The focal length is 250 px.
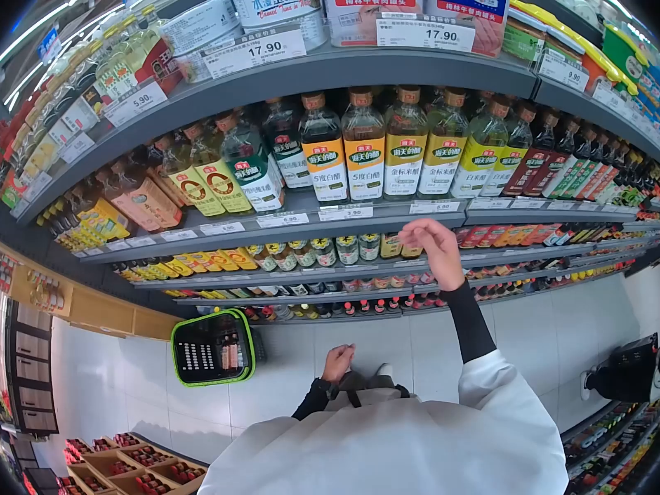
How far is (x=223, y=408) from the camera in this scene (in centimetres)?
134.2

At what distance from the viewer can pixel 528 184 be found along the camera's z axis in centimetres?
40.6

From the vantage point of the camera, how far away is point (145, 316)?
103.0cm

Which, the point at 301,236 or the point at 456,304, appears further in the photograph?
the point at 301,236

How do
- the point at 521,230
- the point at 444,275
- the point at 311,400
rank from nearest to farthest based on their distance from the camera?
1. the point at 444,275
2. the point at 311,400
3. the point at 521,230

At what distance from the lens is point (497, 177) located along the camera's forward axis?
39.5cm

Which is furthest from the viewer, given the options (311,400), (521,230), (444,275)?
(521,230)

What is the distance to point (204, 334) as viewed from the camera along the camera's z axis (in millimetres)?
1451

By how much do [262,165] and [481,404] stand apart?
544 mm

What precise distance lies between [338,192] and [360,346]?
1089 mm

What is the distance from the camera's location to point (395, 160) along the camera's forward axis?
0.391m

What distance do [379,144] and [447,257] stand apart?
200 millimetres

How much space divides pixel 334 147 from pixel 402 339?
4.223 feet

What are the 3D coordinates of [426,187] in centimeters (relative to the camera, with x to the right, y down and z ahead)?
(17.9, -11.3, 44.2)

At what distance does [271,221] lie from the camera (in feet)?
1.584

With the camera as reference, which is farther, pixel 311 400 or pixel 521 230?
pixel 521 230

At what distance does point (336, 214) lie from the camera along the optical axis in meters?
0.469

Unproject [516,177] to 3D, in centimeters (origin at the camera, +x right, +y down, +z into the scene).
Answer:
(37.5, -14.5, 39.4)

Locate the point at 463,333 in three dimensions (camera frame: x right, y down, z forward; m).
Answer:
(0.235, 0.150, 0.382)

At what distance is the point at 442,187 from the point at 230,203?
1.362 ft

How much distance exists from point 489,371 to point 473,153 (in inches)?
14.45

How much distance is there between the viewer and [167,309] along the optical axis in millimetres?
1199
